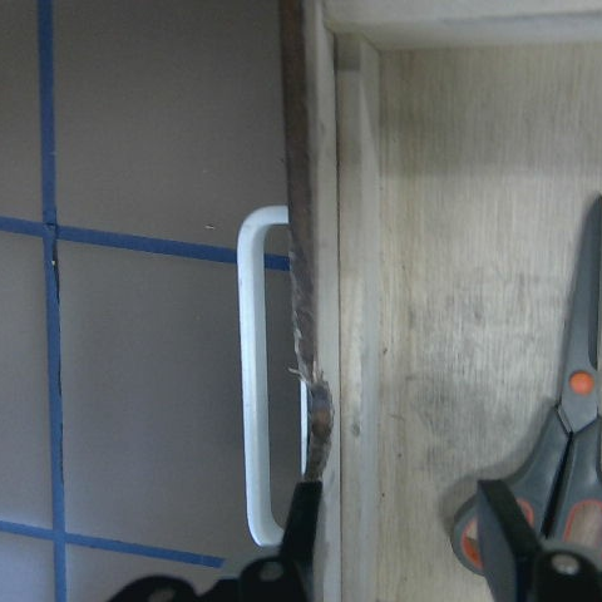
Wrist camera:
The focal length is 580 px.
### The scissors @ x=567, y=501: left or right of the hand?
right

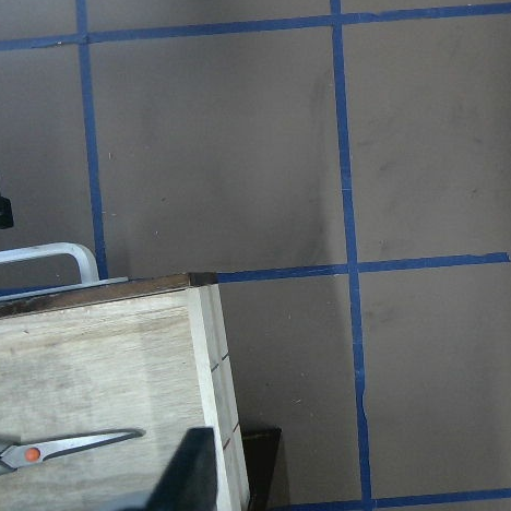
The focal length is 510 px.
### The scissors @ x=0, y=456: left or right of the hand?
left

